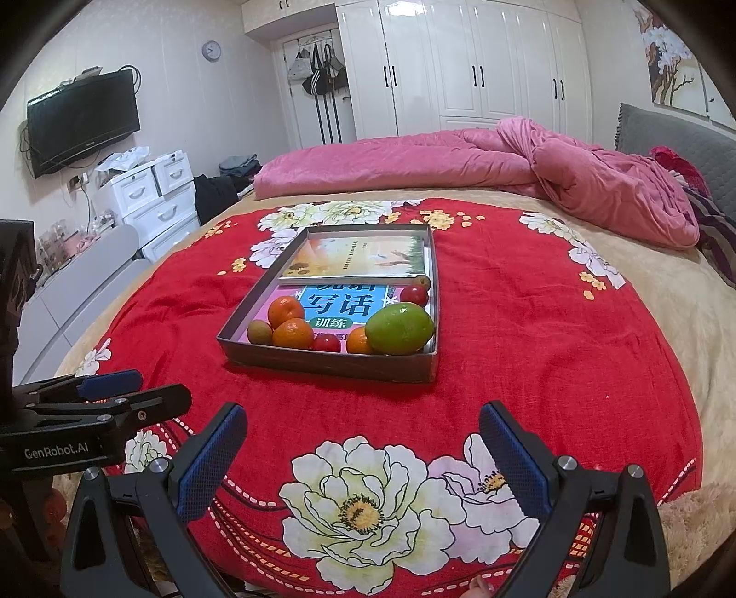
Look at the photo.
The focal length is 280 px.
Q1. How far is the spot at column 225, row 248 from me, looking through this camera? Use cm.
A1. 52.4cm

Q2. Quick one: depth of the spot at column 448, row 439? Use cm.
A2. 19.7cm

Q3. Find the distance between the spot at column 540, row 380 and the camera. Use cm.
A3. 21.9cm

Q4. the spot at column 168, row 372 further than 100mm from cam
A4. yes

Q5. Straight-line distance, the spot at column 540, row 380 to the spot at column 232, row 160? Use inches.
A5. 103.2in

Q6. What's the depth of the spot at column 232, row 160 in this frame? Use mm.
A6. 1960mm

